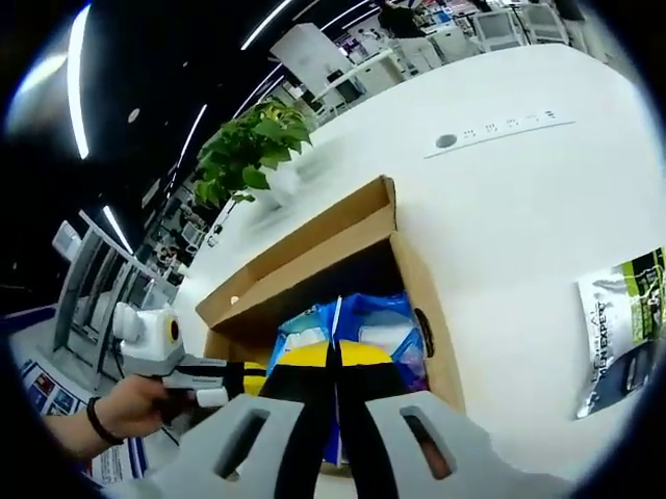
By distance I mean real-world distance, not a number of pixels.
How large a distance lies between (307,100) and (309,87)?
366 mm

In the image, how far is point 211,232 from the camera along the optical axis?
1.293m

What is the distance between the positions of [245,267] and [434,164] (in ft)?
1.241

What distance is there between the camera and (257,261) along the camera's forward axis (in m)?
0.391

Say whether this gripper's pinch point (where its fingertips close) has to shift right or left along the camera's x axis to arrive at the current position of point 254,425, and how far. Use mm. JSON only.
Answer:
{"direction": "left", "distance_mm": 36}

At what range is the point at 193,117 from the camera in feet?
12.595

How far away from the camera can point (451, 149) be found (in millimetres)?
288

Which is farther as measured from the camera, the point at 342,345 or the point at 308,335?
the point at 308,335

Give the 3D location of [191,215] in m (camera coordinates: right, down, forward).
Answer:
(-3.755, -0.792, 4.888)

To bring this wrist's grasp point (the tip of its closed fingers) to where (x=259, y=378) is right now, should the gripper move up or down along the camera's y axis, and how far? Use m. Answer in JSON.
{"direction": "down", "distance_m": 0.084}

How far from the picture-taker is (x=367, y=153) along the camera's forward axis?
18.14 inches

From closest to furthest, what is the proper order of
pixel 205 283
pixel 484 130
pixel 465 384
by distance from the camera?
1. pixel 465 384
2. pixel 484 130
3. pixel 205 283

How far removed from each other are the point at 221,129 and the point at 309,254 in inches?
15.07

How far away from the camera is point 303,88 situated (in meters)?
4.449

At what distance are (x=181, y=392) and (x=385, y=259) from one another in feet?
0.751

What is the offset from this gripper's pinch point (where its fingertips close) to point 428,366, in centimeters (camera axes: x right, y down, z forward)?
(3.5, 0.4, -3.9)

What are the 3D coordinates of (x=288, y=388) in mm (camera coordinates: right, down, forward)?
(-17, 53, 67)

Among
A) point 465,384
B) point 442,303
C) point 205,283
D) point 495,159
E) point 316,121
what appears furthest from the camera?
point 316,121

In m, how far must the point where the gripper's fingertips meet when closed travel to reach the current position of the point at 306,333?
0.037

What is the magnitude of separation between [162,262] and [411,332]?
6.345m

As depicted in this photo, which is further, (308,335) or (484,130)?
(484,130)

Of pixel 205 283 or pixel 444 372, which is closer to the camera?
pixel 444 372

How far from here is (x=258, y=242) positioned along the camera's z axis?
22.95 inches

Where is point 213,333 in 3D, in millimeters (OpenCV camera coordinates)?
(-176, 129, 268)

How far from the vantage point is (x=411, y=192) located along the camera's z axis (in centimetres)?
29.7

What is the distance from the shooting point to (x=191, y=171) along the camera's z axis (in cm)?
488.8

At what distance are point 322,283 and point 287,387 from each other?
12.5cm
